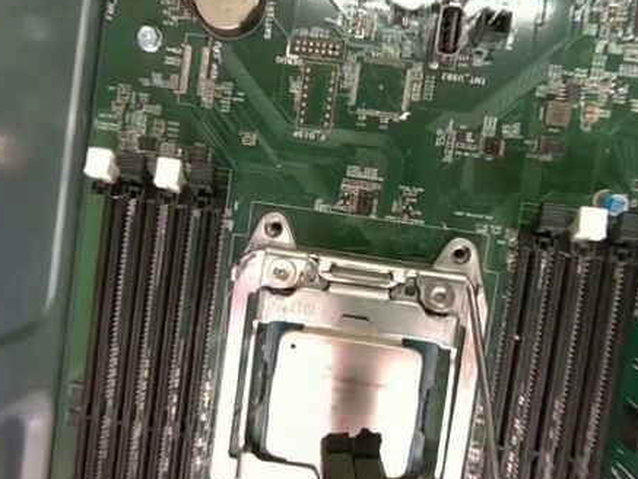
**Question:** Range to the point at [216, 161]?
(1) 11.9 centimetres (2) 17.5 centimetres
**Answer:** (2)

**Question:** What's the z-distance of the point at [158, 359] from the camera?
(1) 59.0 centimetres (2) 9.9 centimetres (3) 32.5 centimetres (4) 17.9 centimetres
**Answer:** (4)

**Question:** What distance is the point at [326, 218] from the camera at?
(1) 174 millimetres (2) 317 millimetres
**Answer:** (1)

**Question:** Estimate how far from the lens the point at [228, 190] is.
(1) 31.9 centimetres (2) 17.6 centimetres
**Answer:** (2)

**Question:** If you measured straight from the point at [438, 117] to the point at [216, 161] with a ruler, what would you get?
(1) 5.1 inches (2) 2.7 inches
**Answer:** (2)

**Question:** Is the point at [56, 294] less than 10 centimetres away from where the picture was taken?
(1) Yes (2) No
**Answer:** (2)

